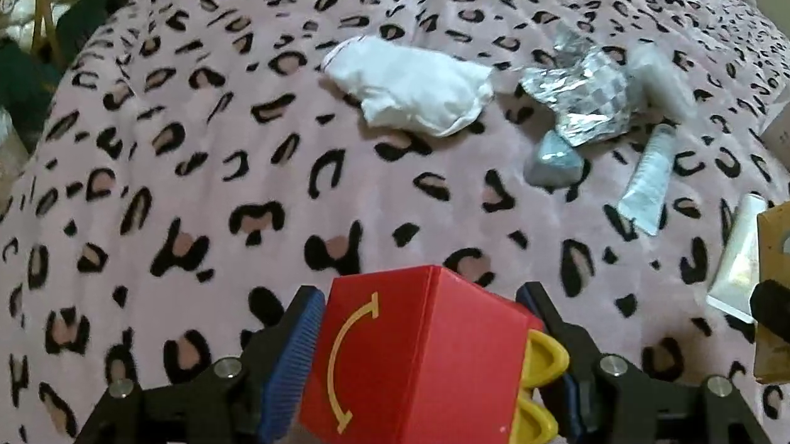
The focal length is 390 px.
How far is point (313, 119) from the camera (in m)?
0.280
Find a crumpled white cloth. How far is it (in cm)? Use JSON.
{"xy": [413, 85], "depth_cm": 26.1}
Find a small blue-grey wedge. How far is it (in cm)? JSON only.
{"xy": [555, 163], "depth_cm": 25.2}
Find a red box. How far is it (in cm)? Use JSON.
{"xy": [413, 373], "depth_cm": 7.4}
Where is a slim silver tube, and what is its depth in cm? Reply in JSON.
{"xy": [649, 176], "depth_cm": 25.8}
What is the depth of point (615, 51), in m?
0.374
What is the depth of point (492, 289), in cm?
21.6
